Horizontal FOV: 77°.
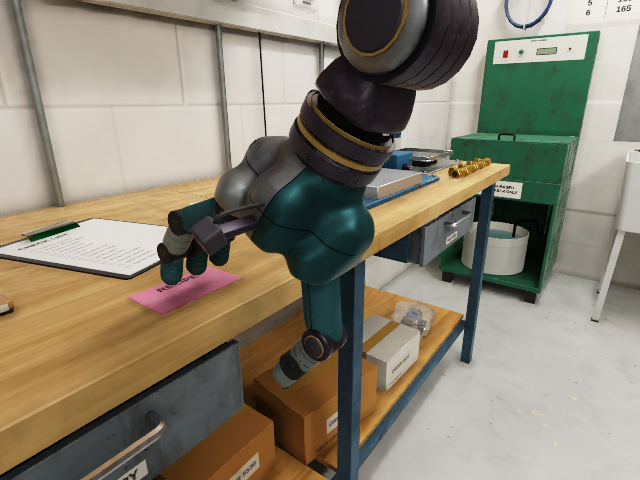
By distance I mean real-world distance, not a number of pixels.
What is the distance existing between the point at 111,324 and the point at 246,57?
1.15 meters

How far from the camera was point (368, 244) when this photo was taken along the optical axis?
35.5 cm

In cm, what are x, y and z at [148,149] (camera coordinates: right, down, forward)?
(-48.6, -25.7, 114.1)

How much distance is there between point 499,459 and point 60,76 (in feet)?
5.55

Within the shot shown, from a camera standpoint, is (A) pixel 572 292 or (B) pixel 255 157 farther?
(A) pixel 572 292

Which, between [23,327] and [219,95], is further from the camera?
[219,95]

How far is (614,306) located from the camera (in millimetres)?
2334

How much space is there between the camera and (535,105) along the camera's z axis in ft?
8.22

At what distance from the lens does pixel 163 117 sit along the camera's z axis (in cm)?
115.9

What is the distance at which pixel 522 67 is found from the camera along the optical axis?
8.181 ft

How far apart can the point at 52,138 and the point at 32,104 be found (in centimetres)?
8.0

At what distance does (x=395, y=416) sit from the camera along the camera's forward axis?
50.34 inches

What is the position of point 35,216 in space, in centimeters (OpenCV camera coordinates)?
(-62.9, -5.2, 89.0)

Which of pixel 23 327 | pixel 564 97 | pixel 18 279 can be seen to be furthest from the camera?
pixel 564 97

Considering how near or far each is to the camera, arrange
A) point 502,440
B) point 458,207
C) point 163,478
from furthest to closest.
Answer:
point 502,440 → point 458,207 → point 163,478

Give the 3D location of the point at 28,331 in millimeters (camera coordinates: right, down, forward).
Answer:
(-320, 100, 441)

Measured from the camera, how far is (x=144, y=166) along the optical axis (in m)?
1.14

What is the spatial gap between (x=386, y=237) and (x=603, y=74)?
2389 mm

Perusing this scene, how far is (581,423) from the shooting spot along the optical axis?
1.49 m

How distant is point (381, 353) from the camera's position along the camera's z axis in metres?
1.34

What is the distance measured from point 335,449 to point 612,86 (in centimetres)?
254.0

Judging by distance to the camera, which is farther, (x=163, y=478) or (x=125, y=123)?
(x=125, y=123)

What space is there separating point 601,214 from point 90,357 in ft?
9.69
